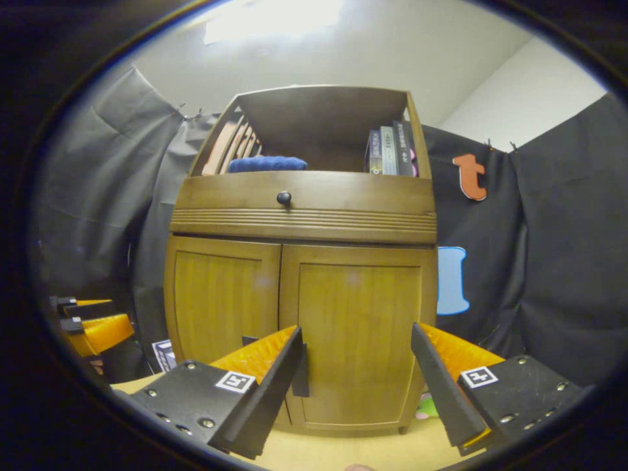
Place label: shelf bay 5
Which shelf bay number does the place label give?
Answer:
The label gives shelf bay 5.
So how far away from us is the wooden shoe cabinet seen at column 301, row 275 in this picture (inches)? No need to be exact. Number only.
Answer:
14
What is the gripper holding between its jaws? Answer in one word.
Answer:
Nothing
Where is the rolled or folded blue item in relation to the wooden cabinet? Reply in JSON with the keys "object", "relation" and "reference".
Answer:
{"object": "blue item", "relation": "in the open top shelf of", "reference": "wooden cabinet"}
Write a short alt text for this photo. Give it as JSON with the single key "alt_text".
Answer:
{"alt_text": "Gripper's-eye view of a wooden cabinet with two doors and an open top shelf, set against black curtains"}
depth from camera for the point at column 339, row 376
Report lengths in inches. No need to be exact. Number only.
Answer:
12
